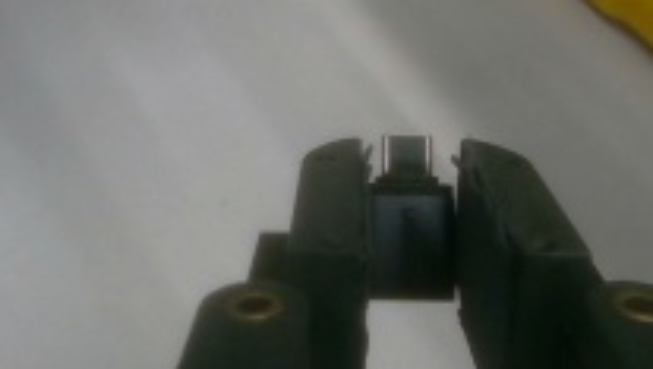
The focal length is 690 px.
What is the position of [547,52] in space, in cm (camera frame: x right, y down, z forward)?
(9.0, -5.4, 27.2)

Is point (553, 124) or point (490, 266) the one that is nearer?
point (490, 266)

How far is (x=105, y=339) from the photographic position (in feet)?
0.682

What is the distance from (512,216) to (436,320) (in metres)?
0.147

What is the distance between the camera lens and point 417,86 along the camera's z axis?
260 millimetres

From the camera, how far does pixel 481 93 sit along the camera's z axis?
26.1cm

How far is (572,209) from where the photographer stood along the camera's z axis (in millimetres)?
240

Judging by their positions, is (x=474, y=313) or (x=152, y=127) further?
(x=152, y=127)

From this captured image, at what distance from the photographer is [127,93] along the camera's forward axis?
249 mm

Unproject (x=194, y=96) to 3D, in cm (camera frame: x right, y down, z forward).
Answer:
(-4.8, -3.2, 25.1)

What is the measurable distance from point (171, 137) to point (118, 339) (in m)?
0.072

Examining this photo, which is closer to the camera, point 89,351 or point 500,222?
point 500,222

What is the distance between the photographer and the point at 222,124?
9.69 inches

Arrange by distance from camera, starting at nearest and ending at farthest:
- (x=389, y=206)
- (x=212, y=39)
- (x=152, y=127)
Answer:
(x=389, y=206), (x=152, y=127), (x=212, y=39)

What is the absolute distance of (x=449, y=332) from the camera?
0.709 feet

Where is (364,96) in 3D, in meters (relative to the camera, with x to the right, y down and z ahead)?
(0.014, -0.033, 0.257)

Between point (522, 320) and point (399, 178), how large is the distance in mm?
27

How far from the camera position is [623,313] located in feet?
0.220

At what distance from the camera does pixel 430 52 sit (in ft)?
0.881

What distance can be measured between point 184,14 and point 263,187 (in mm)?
83

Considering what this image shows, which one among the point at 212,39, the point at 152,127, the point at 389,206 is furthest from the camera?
the point at 212,39

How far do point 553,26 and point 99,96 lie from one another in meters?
0.182

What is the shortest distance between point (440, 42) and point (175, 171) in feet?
0.380
